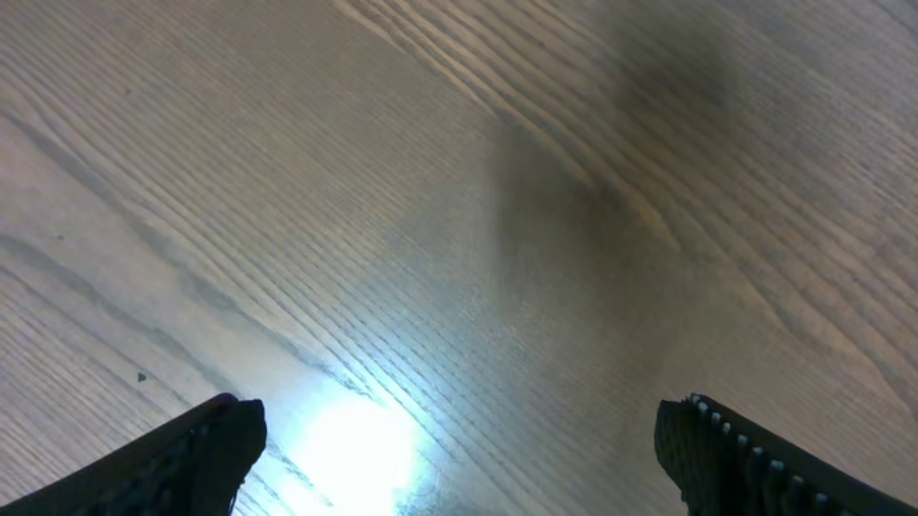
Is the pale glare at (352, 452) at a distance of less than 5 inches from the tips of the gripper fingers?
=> No
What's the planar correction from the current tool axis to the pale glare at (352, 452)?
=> Left: 2.6 inches, down: 6.1 inches
